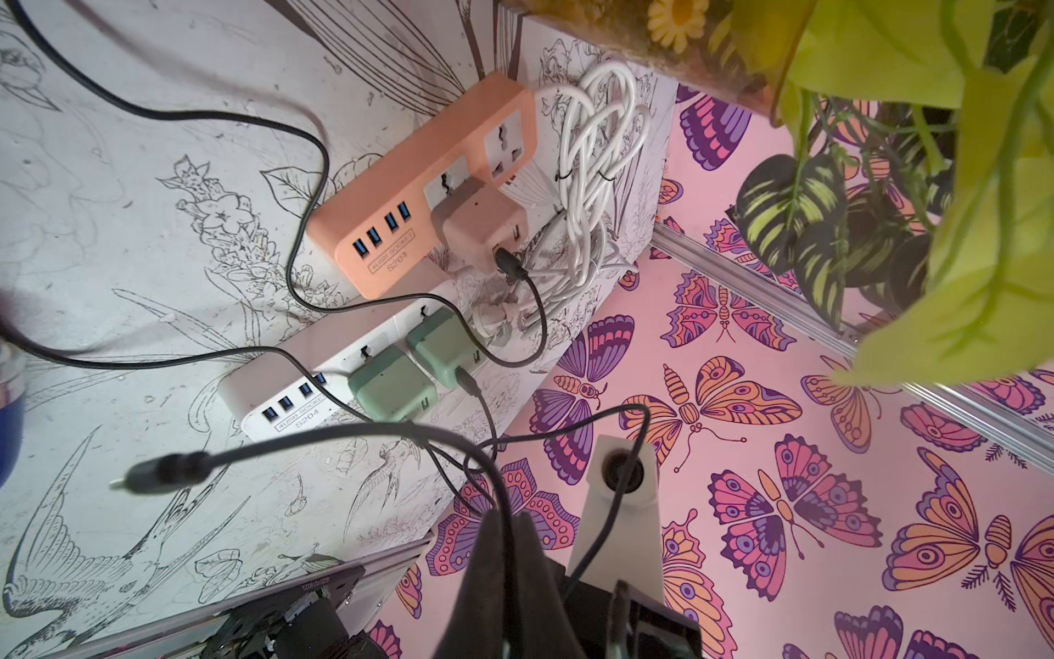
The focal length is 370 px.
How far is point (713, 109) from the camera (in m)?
0.498
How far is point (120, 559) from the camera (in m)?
0.230
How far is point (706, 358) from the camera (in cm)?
69.6
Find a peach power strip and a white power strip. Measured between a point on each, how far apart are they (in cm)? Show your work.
Peach power strip: at (371, 227), depth ≈ 20.4 cm
White power strip: at (276, 403), depth ≈ 21.7 cm
Offset across the image ≈ 11.1 cm
Depth offset = 21.7 - 20.4 = 1.3 cm
Straight-line distance = sqrt(offset across the image^2 + depth offset^2) = sqrt(11.1^2 + 1.3^2) = 11.2 cm
